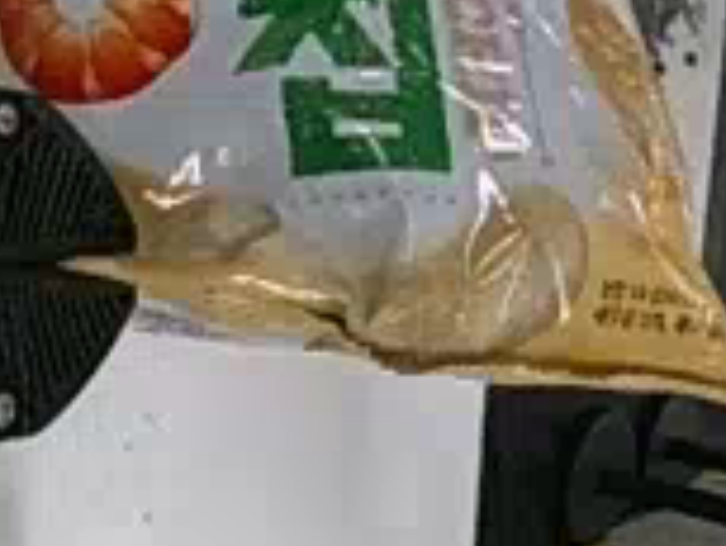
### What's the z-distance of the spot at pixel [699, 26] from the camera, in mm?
2439 millimeters.

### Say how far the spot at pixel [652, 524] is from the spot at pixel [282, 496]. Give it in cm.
218.9 centimeters.

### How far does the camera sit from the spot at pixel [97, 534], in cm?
37.1 centimeters.

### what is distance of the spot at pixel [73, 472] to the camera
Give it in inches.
14.2 inches.

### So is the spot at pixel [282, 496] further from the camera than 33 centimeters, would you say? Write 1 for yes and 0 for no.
1

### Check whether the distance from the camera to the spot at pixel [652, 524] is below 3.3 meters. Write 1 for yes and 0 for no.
1

